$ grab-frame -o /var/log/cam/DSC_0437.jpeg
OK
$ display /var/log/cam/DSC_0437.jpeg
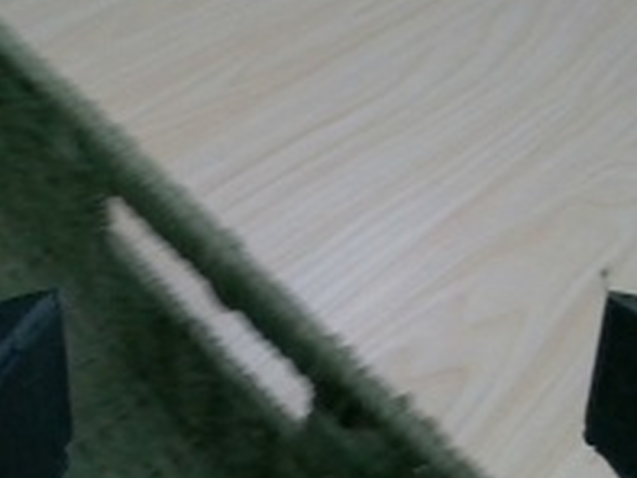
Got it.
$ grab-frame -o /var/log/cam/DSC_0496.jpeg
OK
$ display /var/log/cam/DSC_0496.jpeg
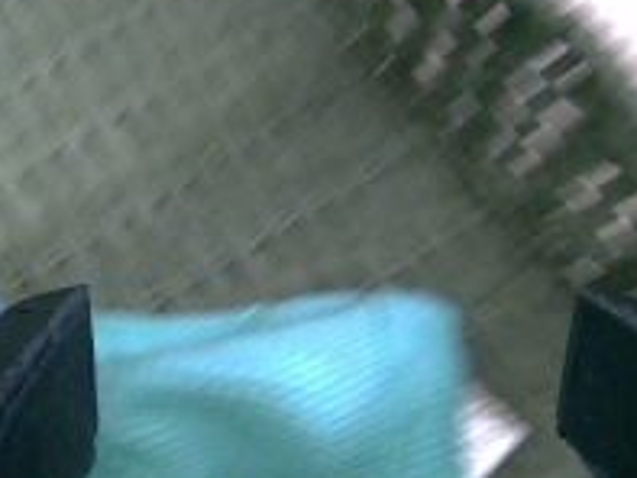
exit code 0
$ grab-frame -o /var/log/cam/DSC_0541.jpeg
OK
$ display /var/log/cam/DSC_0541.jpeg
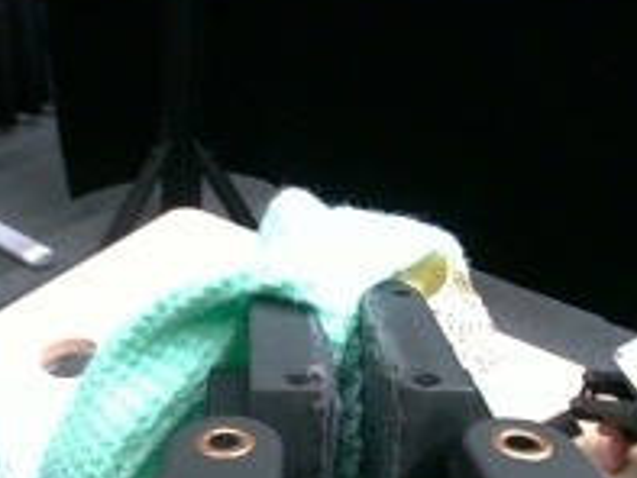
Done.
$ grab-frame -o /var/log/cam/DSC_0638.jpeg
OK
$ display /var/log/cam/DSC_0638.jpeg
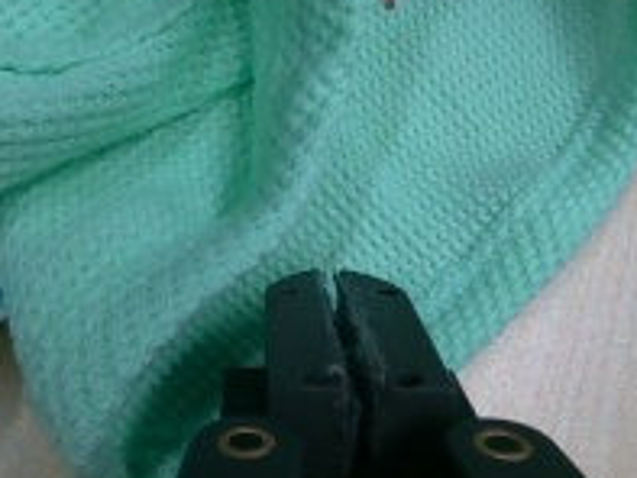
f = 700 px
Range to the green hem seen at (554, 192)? It's about 133 millimetres away.
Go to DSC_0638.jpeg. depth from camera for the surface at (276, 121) Maybe 96 millimetres.
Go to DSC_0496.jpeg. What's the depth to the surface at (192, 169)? 181 millimetres.
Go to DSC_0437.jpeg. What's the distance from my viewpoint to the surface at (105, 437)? Roughly 233 millimetres from the viewpoint.
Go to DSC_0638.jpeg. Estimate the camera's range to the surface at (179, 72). About 113 millimetres.
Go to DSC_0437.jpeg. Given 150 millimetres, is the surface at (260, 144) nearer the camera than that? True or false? false
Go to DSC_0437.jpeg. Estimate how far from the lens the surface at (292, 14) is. About 413 millimetres.
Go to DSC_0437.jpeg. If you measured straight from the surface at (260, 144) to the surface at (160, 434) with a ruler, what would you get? 156 millimetres or so.
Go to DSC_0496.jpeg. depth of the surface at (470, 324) Maybe 168 millimetres.
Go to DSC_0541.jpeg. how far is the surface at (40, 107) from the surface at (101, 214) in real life Roughly 752 millimetres.
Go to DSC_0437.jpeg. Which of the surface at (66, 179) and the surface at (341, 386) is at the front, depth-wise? The surface at (341, 386) is closer.
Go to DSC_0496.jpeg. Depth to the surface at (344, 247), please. 174 millimetres from the camera.
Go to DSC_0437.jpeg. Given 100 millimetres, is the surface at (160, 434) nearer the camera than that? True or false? false
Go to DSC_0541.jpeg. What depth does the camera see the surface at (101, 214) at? I'd estimate 2015 millimetres.
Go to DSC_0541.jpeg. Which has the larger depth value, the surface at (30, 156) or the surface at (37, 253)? The surface at (30, 156) lies farther out.
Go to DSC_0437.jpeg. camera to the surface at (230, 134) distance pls 343 millimetres from the camera.
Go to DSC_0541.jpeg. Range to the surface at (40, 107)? Estimated at 2521 millimetres.
